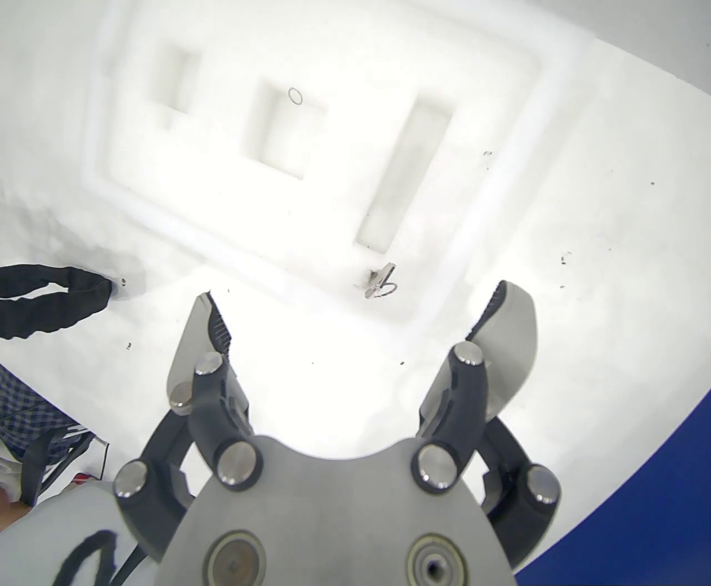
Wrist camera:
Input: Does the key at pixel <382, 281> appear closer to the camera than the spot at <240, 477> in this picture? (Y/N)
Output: N
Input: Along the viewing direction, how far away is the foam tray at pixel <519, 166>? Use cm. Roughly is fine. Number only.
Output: 14
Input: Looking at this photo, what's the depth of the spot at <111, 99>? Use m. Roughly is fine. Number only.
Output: 0.19
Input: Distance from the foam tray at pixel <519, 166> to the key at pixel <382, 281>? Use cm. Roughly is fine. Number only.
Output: 11
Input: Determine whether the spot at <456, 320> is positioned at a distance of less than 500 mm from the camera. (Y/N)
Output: Y
